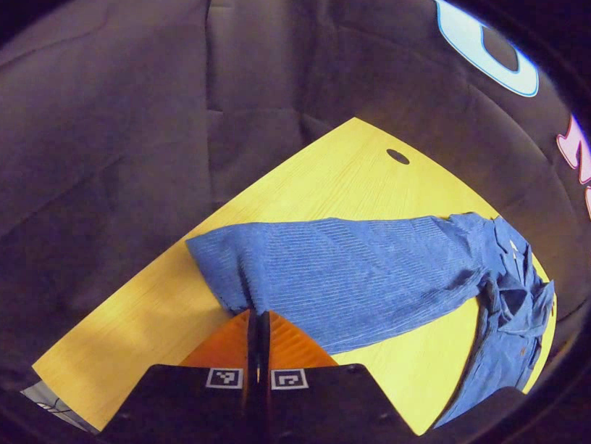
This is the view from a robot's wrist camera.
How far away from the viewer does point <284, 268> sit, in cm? 19.1 centimeters
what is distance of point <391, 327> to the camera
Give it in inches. 6.8 inches
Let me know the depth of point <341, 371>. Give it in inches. 2.7 inches
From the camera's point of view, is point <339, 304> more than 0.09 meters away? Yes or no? Yes
